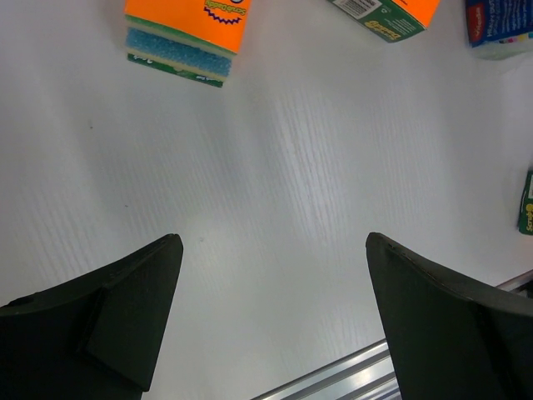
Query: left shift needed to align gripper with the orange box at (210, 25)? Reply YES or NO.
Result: YES
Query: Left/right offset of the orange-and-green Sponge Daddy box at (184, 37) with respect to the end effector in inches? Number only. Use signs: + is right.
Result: -2.2
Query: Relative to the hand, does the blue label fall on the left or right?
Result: right
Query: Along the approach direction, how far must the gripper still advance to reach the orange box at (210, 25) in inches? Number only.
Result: 4.8
